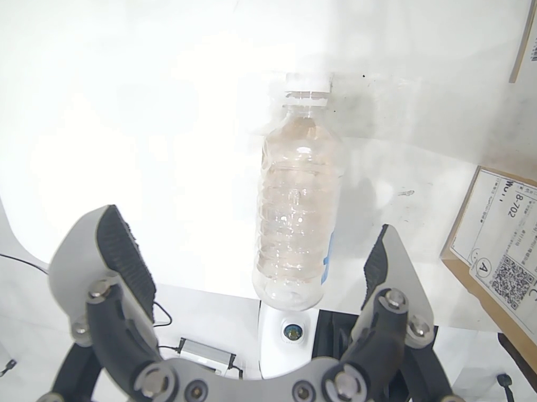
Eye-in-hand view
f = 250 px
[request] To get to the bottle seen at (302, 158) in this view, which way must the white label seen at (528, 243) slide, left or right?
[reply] left
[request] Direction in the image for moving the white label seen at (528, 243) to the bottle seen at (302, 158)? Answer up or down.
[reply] up
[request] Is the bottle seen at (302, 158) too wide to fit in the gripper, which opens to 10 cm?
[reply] nope
